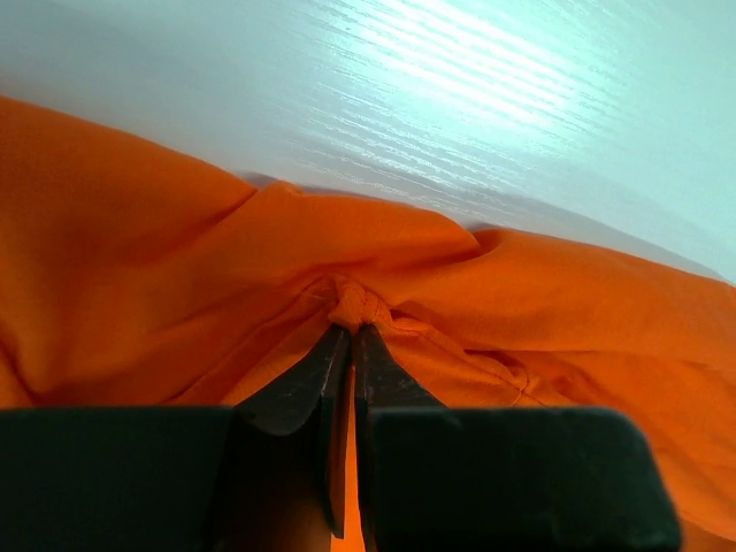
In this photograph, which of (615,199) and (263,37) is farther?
(615,199)

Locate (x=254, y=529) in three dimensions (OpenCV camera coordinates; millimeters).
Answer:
(-12, 26, 46)

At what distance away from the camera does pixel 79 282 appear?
125mm

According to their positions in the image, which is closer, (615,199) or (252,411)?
(252,411)

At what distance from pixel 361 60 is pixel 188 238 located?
7.1 centimetres

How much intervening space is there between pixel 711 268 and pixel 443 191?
0.13m

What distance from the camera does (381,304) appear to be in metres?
0.14

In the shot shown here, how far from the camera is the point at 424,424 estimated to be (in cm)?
3.3

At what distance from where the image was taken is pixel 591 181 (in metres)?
0.16

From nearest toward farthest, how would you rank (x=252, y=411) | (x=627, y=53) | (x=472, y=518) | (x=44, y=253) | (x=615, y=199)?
(x=472, y=518) → (x=252, y=411) → (x=44, y=253) → (x=627, y=53) → (x=615, y=199)

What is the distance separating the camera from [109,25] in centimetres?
11.1

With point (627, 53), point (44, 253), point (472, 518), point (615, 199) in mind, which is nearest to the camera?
point (472, 518)

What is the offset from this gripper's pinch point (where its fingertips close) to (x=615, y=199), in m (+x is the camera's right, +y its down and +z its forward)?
(0.097, -0.047, 0.017)

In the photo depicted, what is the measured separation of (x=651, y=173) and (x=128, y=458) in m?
0.19

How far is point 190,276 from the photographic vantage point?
0.420 ft

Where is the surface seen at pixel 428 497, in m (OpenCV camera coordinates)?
(0.004, 0.014, 0.030)

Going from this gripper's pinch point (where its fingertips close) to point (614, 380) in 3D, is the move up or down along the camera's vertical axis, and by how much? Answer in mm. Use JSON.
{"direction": "down", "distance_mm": 22}

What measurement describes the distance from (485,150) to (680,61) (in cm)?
7.3

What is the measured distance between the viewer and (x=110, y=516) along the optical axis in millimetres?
29

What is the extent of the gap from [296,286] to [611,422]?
0.12 metres

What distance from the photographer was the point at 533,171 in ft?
0.51

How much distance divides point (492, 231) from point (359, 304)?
5.4 centimetres

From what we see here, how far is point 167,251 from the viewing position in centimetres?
12.7

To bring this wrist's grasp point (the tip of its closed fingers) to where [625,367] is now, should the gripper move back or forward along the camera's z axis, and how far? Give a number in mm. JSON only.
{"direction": "forward", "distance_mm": 25}

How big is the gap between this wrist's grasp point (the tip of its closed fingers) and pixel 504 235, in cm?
6.1

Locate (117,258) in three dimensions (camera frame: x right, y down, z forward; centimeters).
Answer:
(-7.1, -0.7, 12.5)

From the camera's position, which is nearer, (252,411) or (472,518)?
(472,518)
